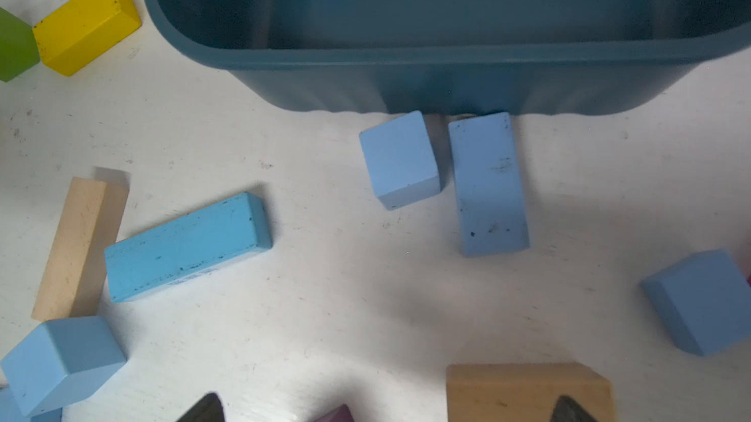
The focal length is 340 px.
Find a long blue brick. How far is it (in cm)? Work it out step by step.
Pixel: (170, 254)
Edge pixels: (107, 276), (265, 217)
Size in the image = √((265 − 107)² + (276 − 217)²) = 169 px
Physical size ≈ 8.9 cm
Distance from the camera = focal length × physical size / size in the image = 340 × 8.9 / 169 = 17.9 cm
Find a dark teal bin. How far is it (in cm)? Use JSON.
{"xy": [467, 15], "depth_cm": 18.3}
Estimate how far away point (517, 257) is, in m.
0.162
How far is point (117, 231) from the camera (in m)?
0.198
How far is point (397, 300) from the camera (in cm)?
16.8
